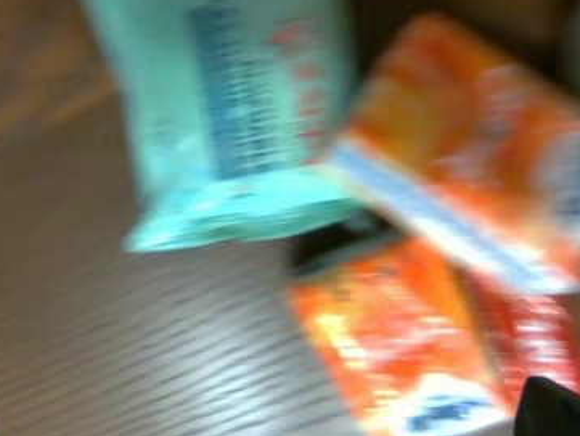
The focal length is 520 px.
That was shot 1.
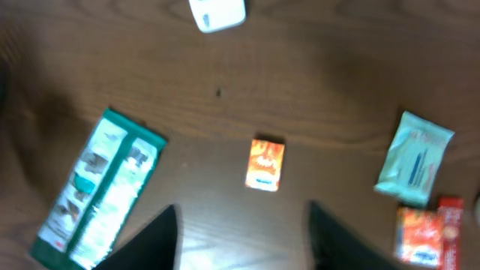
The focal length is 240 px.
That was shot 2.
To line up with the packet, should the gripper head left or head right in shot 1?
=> right
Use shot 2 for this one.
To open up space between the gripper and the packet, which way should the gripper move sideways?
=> left
